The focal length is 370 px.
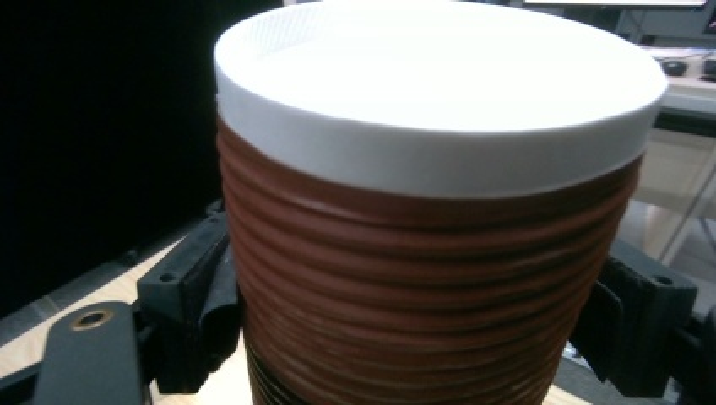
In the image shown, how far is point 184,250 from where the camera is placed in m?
0.07

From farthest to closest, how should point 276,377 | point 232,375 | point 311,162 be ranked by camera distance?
point 232,375, point 276,377, point 311,162

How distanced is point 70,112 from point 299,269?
2.739 ft

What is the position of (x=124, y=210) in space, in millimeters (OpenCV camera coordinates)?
(-513, 17, 803)

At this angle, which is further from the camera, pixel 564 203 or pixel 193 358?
pixel 193 358

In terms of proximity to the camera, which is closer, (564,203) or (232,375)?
(564,203)

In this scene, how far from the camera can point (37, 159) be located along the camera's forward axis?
0.65 m

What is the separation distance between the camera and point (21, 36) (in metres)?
0.59

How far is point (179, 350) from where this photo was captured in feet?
0.21

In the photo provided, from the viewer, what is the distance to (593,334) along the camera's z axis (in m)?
0.08

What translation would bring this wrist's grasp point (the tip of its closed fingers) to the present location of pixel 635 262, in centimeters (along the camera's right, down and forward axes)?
(4.5, 0.5, -4.2)

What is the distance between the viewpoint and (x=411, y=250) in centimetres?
4.4

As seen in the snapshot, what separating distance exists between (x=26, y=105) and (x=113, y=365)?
793mm

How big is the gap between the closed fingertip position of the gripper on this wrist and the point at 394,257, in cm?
6.8

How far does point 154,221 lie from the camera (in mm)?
877

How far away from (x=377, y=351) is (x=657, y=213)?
204.0 cm

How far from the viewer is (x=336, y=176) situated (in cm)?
4.2

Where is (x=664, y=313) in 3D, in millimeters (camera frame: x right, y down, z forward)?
(55, 20, 66)

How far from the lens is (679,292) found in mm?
65

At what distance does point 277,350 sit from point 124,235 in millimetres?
905

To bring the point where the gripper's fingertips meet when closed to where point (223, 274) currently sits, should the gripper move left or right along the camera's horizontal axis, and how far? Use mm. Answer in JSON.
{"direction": "left", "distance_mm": 35}

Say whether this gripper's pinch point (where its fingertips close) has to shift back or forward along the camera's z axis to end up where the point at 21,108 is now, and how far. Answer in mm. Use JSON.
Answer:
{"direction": "forward", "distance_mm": 498}

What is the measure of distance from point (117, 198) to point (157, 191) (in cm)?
9.8

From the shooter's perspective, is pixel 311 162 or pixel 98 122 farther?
pixel 98 122

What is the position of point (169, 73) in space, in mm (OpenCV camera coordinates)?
(-429, -295, 836)

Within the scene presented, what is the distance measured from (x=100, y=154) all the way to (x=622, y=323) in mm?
887

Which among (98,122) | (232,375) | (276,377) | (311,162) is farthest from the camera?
(98,122)
